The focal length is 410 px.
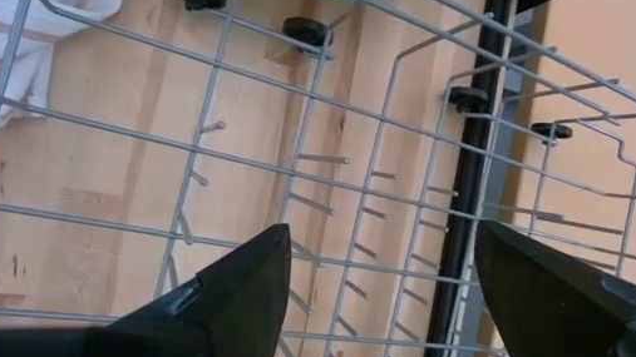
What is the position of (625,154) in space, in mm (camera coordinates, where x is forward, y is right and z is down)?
(543, 430, -33)

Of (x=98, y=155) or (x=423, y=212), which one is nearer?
(x=98, y=155)

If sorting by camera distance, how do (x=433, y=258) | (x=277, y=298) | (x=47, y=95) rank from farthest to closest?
(x=433, y=258) → (x=47, y=95) → (x=277, y=298)

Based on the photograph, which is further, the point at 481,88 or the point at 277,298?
the point at 481,88

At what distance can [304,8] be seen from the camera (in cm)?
38.0

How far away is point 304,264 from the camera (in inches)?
15.35

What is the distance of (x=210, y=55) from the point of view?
1.165 ft

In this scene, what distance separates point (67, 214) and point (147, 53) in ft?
0.460

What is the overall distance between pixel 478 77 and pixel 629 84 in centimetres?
27.5

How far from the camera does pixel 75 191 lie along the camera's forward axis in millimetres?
326

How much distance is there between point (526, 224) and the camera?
482 mm

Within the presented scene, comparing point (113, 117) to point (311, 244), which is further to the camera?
point (311, 244)

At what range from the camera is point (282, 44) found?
0.374 metres

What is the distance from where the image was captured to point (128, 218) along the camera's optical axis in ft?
1.111

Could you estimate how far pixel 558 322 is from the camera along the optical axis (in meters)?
0.069

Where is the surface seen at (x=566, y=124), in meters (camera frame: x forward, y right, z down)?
(0.504, 0.318, -0.069)

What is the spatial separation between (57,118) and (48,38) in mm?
58

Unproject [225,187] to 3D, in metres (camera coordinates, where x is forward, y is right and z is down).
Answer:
(0.363, -0.080, 0.008)

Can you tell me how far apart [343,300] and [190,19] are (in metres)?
0.289

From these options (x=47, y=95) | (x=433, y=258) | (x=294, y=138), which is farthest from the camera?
(x=433, y=258)

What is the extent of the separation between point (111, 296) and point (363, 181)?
239 millimetres

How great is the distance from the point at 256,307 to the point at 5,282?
1.058ft

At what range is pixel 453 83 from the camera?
0.439m
